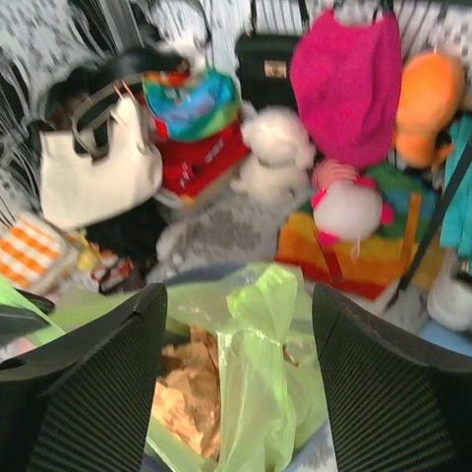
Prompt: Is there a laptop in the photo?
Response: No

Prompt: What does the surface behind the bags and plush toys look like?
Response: White or pale with dark markings

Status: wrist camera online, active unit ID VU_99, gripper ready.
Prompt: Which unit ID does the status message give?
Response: The status message gives the unit ID VU_99.

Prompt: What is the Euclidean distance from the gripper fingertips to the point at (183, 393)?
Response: 258 mm

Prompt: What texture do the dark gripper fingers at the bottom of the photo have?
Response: Fine parallel ridges

